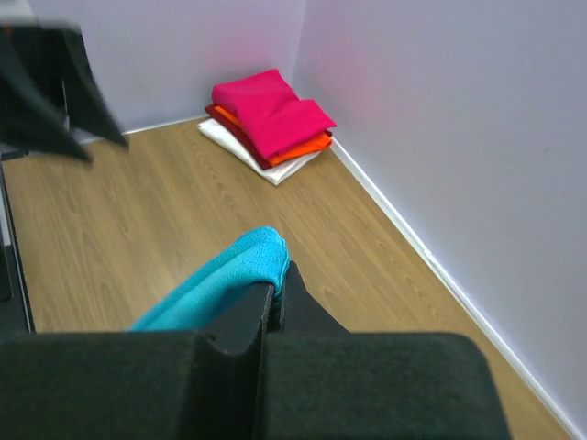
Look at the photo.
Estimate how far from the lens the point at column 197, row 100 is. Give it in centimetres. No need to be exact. roughly 94 centimetres
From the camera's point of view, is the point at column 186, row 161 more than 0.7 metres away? yep
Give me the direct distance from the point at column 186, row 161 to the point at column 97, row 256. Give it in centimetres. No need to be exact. roughly 29 centimetres
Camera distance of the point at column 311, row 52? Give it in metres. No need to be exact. roughly 0.94 metres
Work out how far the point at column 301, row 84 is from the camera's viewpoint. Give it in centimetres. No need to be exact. roughly 103 centimetres
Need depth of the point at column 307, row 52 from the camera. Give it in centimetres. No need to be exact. roughly 95 centimetres
